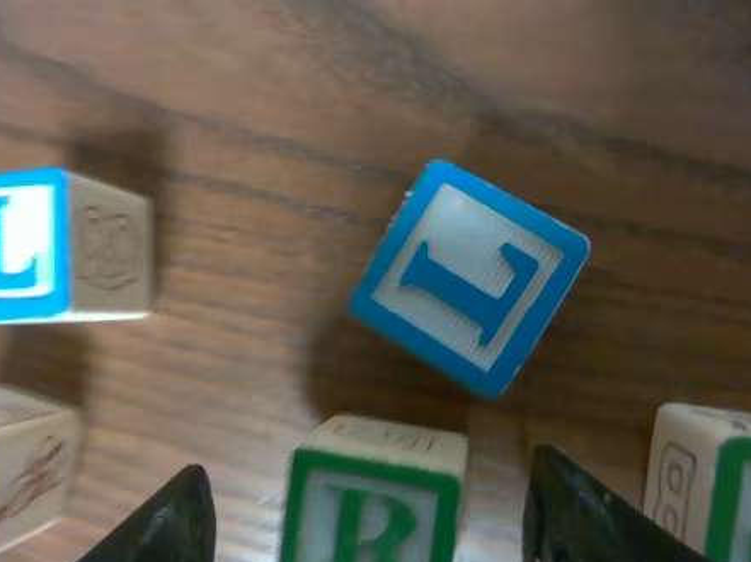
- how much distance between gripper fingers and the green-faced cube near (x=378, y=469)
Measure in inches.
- about 0.3 in
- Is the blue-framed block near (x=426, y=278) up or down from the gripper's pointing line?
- up
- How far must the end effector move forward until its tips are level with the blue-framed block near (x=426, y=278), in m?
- about 0.015 m
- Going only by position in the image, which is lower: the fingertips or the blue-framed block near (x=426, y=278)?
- the fingertips
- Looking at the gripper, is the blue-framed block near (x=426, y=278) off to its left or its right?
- right
